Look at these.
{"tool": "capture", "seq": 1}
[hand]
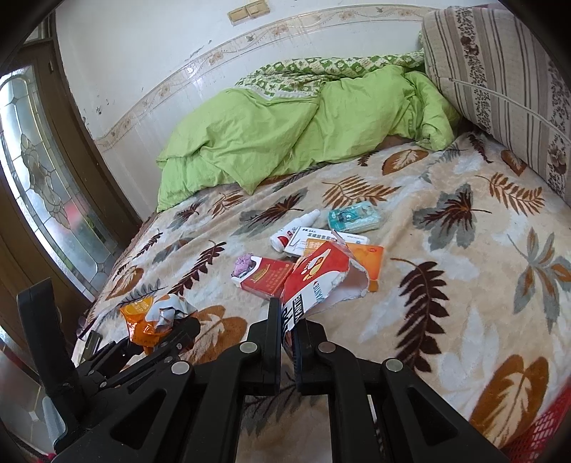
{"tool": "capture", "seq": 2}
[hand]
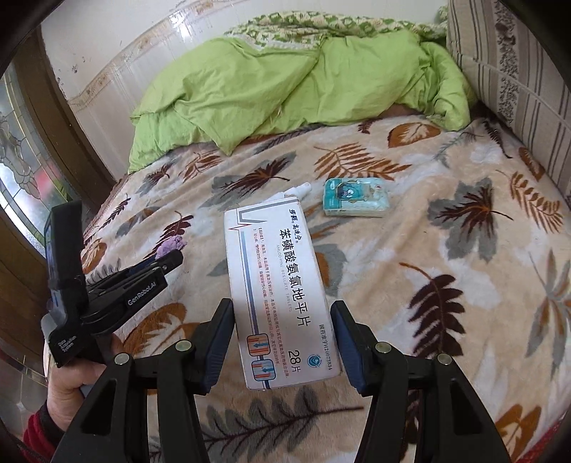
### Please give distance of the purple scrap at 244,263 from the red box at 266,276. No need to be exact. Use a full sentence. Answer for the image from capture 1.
The direct distance between the purple scrap at 244,263 and the red box at 266,276 works out to 6 centimetres.

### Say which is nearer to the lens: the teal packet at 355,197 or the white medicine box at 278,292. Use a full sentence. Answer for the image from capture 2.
Between the white medicine box at 278,292 and the teal packet at 355,197, the nearer to the camera turns out to be the white medicine box.

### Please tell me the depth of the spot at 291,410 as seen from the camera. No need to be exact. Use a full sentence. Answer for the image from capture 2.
From where the picture was taken, the spot at 291,410 is about 13 centimetres away.

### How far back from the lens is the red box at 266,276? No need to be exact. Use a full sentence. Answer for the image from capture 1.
The red box at 266,276 has a depth from the camera of 29 centimetres.

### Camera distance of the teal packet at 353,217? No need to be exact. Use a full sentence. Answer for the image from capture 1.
Seen from the camera, the teal packet at 353,217 lies at a depth of 32 centimetres.

